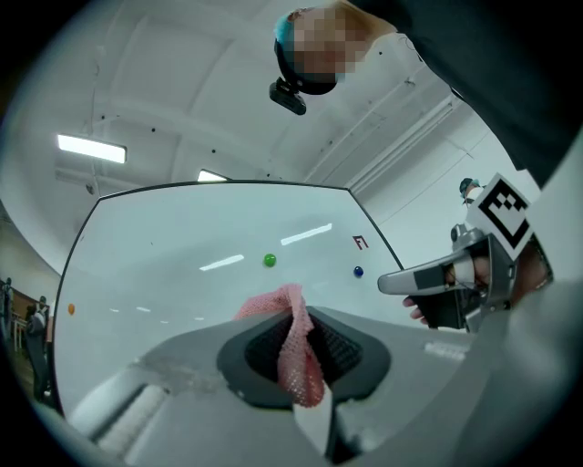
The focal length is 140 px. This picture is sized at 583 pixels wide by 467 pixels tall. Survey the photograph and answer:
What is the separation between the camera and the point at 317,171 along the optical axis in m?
2.388

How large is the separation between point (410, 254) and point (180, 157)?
12.519ft

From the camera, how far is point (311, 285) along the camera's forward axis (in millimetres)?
300

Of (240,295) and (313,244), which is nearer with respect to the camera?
(240,295)

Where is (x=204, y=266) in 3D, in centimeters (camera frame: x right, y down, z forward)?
(-19.5, 6.9, 26.4)

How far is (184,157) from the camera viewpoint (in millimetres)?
1718

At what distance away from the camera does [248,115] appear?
1.567m

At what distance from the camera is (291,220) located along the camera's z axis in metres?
0.409

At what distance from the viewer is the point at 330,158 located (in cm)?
215.5

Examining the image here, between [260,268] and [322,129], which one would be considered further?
[322,129]

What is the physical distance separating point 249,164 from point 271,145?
1.708ft

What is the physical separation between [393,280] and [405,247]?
2101 mm

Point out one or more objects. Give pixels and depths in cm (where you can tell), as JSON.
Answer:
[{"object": "board", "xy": [200, 245], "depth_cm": 28.8}, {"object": "cloth", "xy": [298, 351]}]

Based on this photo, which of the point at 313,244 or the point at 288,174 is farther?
the point at 288,174

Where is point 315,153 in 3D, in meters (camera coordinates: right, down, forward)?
(0.393, -1.492, 2.285)

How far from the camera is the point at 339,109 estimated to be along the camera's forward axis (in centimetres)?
166.8

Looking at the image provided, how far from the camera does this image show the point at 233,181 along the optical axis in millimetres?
457

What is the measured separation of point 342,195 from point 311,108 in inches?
79.93
